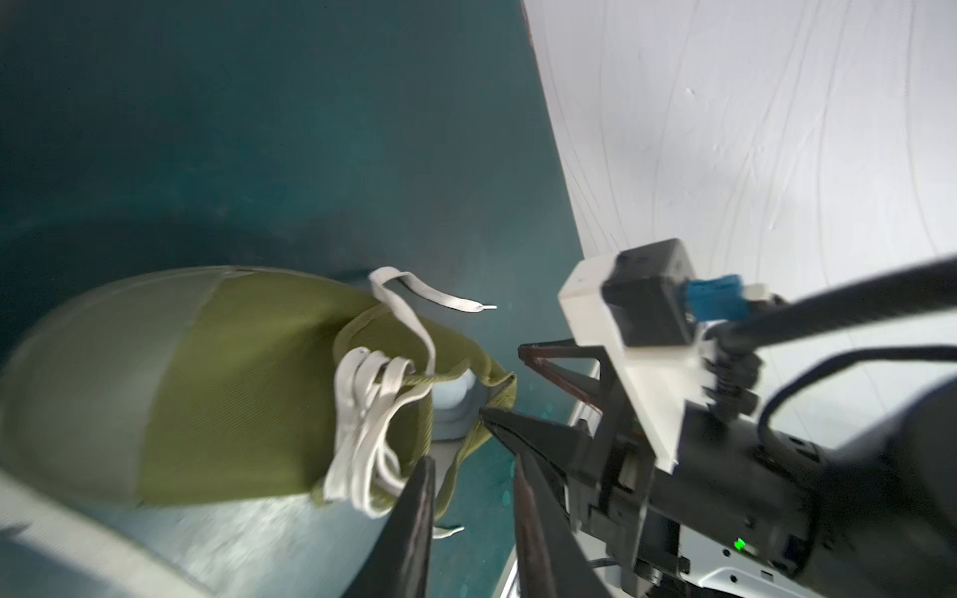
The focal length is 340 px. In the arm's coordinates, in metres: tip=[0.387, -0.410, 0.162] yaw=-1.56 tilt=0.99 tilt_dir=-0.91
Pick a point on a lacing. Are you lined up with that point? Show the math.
Lacing: at (373, 383)
Spot straight below the gripper: (340, 424)
Offset right in the image ≈ 0.011 m
Offset up in the image ≈ 0.015 m
Image right, in the arm's axes = (cos(yaw), sin(yaw)) = (cos(-1.56), sin(-1.56)) = (0.011, -1.000)
Image up, in the arm's axes = (-sin(yaw), cos(yaw)) = (1.000, 0.011)
Move = offset right × image right + offset up × image up = 0.011 × (0.011, -1.000) + 0.015 × (1.000, 0.011) = (0.015, -0.011) m
Target = tip + move = (0.387, -0.410) + (0.015, -0.011) = (0.402, -0.421) m
Distance to move = √(0.015² + (-0.011)²) = 0.019 m
Lined up (within 0.02 m)? 0.019 < 0.02, so yes
